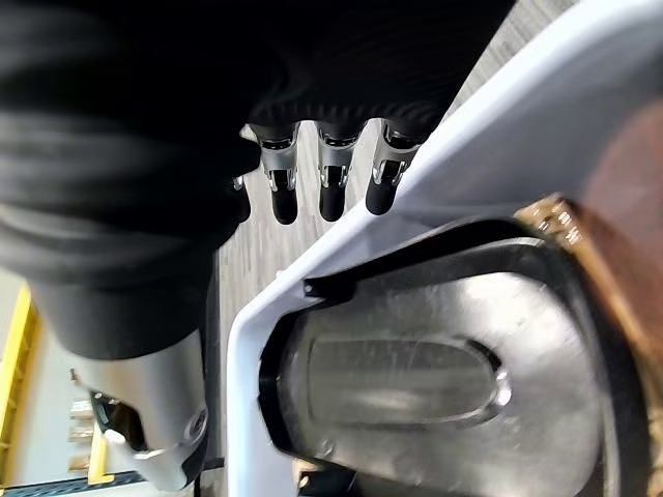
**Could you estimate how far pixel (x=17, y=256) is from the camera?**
52 mm

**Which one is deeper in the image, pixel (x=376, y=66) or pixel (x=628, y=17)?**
pixel (x=628, y=17)

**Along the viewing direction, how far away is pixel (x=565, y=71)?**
129 mm

